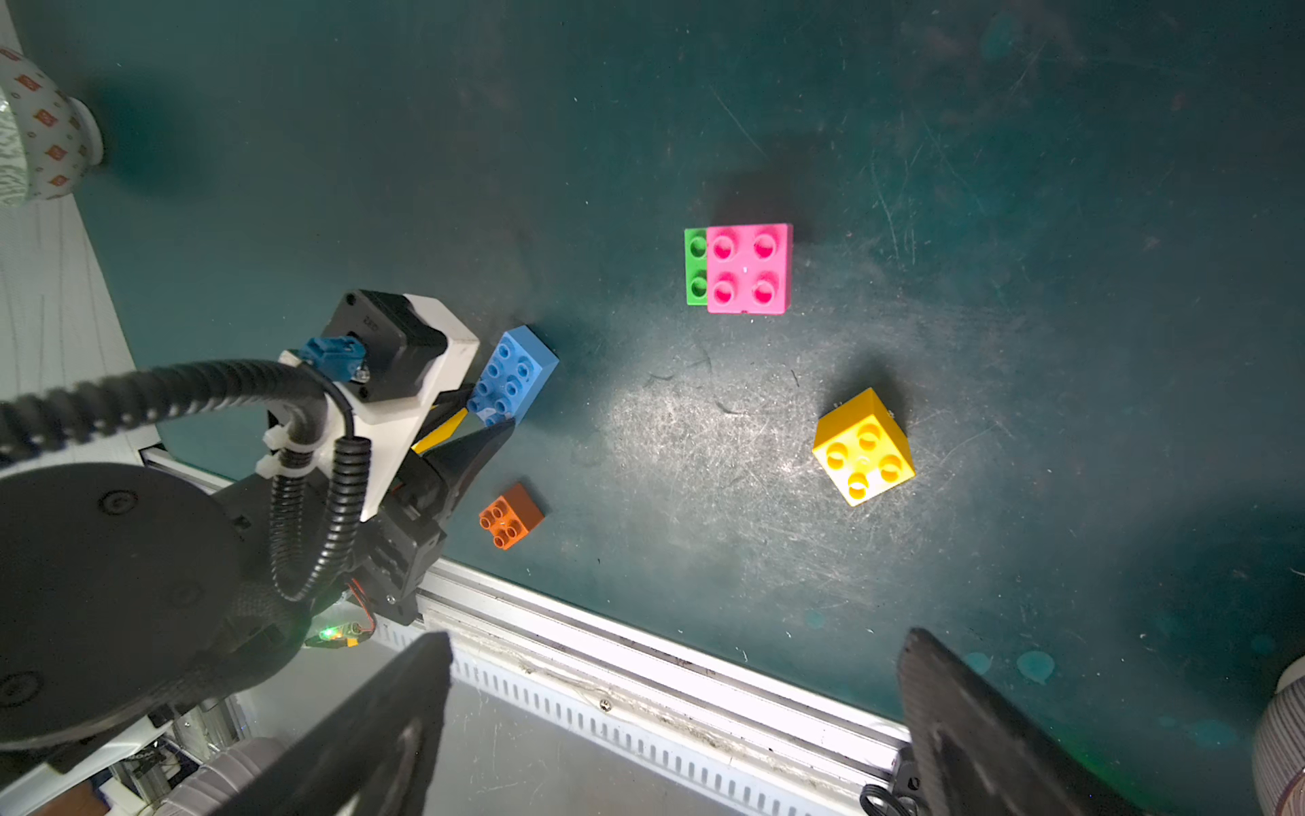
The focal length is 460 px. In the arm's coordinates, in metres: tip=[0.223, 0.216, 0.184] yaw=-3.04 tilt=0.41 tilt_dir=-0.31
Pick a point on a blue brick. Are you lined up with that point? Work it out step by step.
Blue brick: at (523, 361)
Going straight down, the gripper lands at: (786, 405)
Offset right in the image: about -0.153 m
Offset up in the image: about 0.014 m
Image right, in the arm's axes = (cos(yaw), sin(yaw)) = (cos(-3.04), sin(-3.04)) = (-0.995, -0.101)
Image up, in the arm's axes = (-sin(yaw), cos(yaw)) = (0.101, -0.995)
Move = offset right * image right + offset up * image up = -0.153 * (-0.995, -0.101) + 0.014 * (0.101, -0.995) = (0.154, 0.002) m
Target = tip + move = (0.223, 0.216) + (0.154, 0.002) = (0.377, 0.218) m
Distance to move = sqrt(0.154^2 + 0.002^2) = 0.154 m
Lined up (within 0.02 m)? 0.154 >= 0.02, so no
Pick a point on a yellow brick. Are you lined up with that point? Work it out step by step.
Yellow brick: at (863, 449)
Going straight down, the gripper lands at: (786, 405)
Offset right in the image: about 0.039 m
Offset up in the image: about -0.002 m
Image right, in the arm's axes = (cos(yaw), sin(yaw)) = (cos(-3.04), sin(-3.04)) = (-0.995, -0.101)
Image up, in the arm's axes = (-sin(yaw), cos(yaw)) = (0.101, -0.995)
Move = offset right * image right + offset up * image up = 0.039 * (-0.995, -0.101) + (-0.002) * (0.101, -0.995) = (-0.039, -0.002) m
Target = tip + move = (0.223, 0.216) + (-0.039, -0.002) = (0.184, 0.214) m
Distance to move = sqrt((-0.039)^2 + (-0.002)^2) = 0.039 m
Lined up (within 0.02 m)? 0.039 >= 0.02, so no
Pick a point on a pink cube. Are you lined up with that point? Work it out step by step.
Pink cube: at (750, 253)
Going straight down, the gripper lands at: (786, 405)
Offset right in the image: about -0.011 m
Offset up in the image: about 0.075 m
Image right, in the arm's axes = (cos(yaw), sin(yaw)) = (cos(-3.04), sin(-3.04)) = (-0.995, -0.101)
Image up, in the arm's axes = (-sin(yaw), cos(yaw)) = (0.101, -0.995)
Move = offset right * image right + offset up * image up = -0.011 * (-0.995, -0.101) + 0.075 * (0.101, -0.995) = (0.019, -0.074) m
Target = tip + move = (0.223, 0.216) + (0.019, -0.074) = (0.242, 0.142) m
Distance to move = sqrt(0.019^2 + (-0.074)^2) = 0.076 m
Lined up (within 0.02 m)? 0.076 >= 0.02, so no
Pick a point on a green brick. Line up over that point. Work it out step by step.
Green brick: at (690, 287)
Going straight down, the gripper lands at: (786, 405)
Offset right in the image: about -0.041 m
Offset up in the image: about 0.060 m
Image right, in the arm's axes = (cos(yaw), sin(yaw)) = (cos(-3.04), sin(-3.04)) = (-0.995, -0.101)
Image up, in the arm's axes = (-sin(yaw), cos(yaw)) = (0.101, -0.995)
Move = offset right * image right + offset up * image up = -0.041 * (-0.995, -0.101) + 0.060 * (0.101, -0.995) = (0.047, -0.056) m
Target = tip + move = (0.223, 0.216) + (0.047, -0.056) = (0.270, 0.160) m
Distance to move = sqrt(0.047^2 + (-0.056)^2) = 0.073 m
Lined up before the move (within 0.02 m)? 0.073 >= 0.02, so no
